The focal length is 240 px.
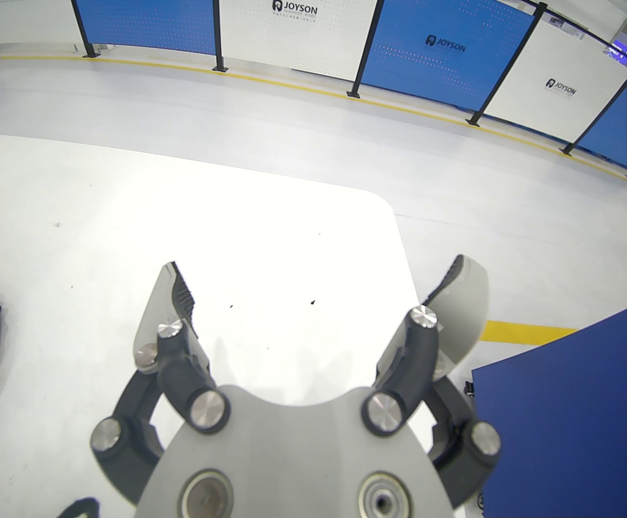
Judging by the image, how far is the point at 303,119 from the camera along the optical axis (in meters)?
1.983

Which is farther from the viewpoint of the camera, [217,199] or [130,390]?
[217,199]

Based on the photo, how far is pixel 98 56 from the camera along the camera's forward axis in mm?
2357

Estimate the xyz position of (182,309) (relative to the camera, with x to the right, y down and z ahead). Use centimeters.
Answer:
(-5.1, 2.4, 10.1)

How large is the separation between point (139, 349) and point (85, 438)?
0.182 meters

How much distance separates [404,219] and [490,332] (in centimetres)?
71.5

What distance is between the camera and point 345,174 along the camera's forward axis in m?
1.569

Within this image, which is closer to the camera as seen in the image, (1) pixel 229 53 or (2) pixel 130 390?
(2) pixel 130 390

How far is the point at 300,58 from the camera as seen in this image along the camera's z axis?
2310 mm

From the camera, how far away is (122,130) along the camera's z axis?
156.1 cm

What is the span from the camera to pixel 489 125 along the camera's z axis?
2614 millimetres

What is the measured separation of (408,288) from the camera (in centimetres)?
30.8

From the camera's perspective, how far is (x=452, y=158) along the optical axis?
1953 millimetres

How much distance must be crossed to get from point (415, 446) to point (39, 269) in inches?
14.79

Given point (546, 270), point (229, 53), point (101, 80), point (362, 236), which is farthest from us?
point (229, 53)

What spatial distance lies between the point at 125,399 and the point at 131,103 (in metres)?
2.491

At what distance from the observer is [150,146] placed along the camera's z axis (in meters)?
1.491

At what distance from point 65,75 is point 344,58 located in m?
2.690

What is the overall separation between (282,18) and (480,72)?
2057 mm

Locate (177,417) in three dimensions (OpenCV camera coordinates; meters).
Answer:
(-0.100, 0.134, 0.189)

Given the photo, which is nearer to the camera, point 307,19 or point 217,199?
point 217,199

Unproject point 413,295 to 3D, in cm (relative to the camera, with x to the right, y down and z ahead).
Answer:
(14.7, 5.5, 30.4)

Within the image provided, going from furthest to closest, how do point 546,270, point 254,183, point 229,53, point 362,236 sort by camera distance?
1. point 229,53
2. point 546,270
3. point 254,183
4. point 362,236
